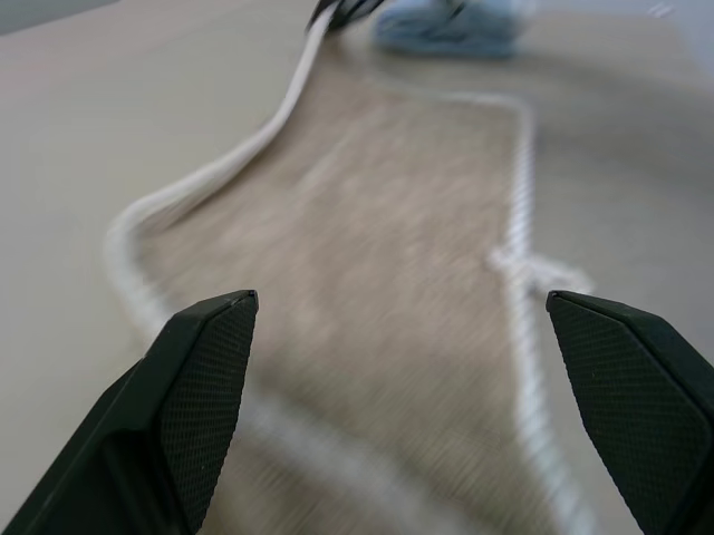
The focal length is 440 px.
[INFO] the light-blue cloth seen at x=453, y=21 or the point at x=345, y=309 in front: point at x=345, y=309
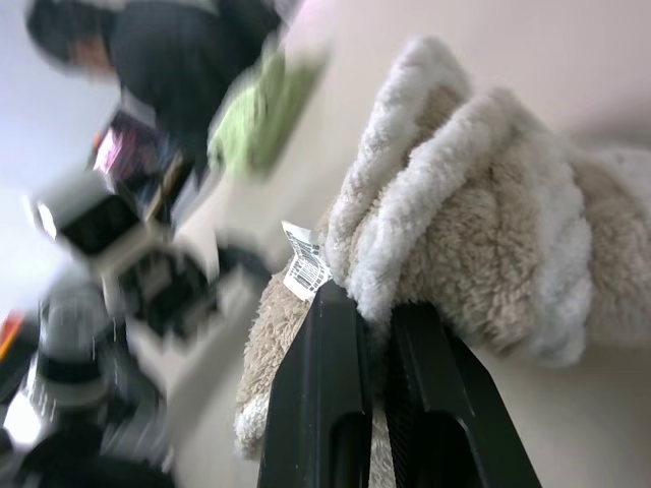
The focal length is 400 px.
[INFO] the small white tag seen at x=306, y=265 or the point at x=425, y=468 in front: point at x=425, y=468
